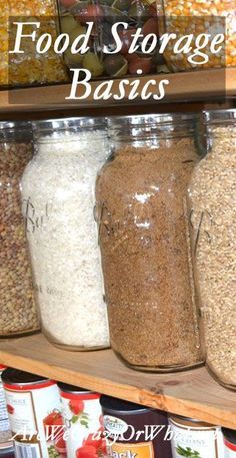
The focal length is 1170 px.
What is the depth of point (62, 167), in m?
1.194
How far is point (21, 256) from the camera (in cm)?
129.4
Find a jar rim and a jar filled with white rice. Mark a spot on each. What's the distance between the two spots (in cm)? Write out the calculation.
Jar rim: pixel (152, 119), depth ≈ 111.4 cm
Jar filled with white rice: pixel (67, 229), depth ≈ 119.4 cm
Difference across the image ≈ 13.5 cm
Depth difference = 119.4 - 111.4 = 8.0 cm
Total distance = √(difference across the image² + depth difference²) = √(13.5² + 8.0²) = 15.7 cm
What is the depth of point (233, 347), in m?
1.053
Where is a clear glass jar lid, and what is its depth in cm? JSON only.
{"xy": [153, 125], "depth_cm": 111.7}
